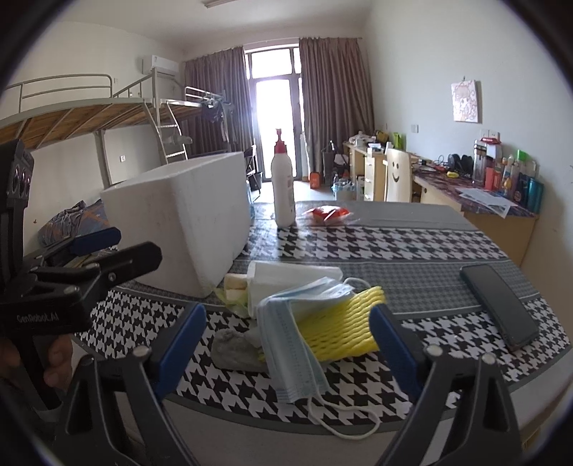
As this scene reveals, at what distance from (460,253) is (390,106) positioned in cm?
286.3

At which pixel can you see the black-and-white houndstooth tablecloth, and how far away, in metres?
(394, 244), 0.356 metres

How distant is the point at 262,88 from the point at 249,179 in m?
1.768

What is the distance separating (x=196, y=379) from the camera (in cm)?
16.5

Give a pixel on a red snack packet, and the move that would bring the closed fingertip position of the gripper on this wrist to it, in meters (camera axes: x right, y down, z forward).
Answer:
(328,213), offset (0.082, -0.098, 0.309)

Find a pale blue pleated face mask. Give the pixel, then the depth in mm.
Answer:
(287,344), 149 mm

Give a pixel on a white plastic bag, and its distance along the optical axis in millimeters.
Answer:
[287, 276], 231 millimeters

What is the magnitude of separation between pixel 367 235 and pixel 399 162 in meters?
0.858

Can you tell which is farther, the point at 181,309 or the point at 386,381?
the point at 181,309

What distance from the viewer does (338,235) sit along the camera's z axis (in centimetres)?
39.7

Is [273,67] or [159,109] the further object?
[273,67]

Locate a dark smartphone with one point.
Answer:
(500, 305)

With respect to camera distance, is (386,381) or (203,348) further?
(203,348)

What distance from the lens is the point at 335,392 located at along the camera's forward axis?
0.498ft

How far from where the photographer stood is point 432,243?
1.138 feet

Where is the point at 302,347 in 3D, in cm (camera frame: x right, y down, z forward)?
(1.1, 7.4, 14.5)

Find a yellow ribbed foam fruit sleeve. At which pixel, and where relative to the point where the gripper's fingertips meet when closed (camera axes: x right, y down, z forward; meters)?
(340, 328), offset (0.042, 0.031, 0.035)

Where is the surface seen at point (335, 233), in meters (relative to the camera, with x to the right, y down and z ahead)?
(0.092, -0.021, 0.408)

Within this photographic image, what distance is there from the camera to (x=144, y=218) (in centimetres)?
22.2

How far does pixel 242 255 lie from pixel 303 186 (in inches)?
131.70

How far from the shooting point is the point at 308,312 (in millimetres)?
179

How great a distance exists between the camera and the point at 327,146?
3265mm

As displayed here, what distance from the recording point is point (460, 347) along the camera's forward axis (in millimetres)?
159
